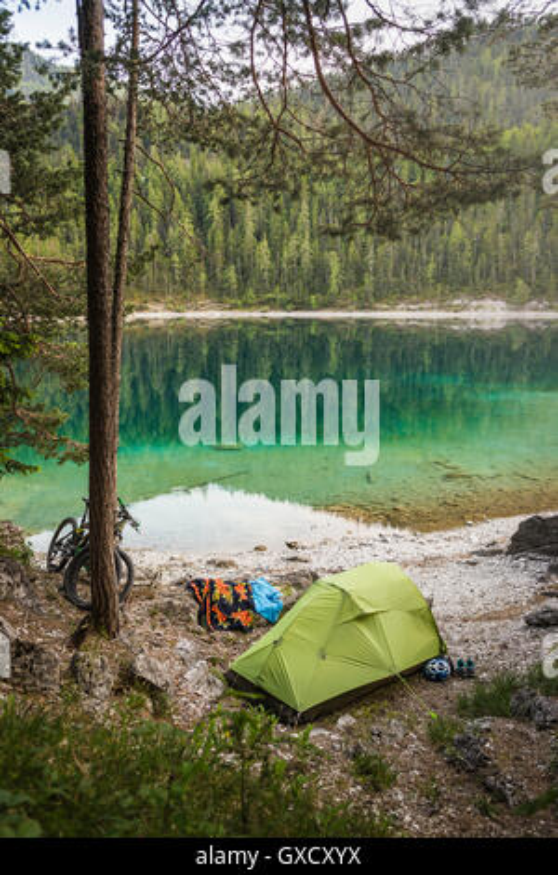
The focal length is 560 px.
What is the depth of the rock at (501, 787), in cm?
454.7
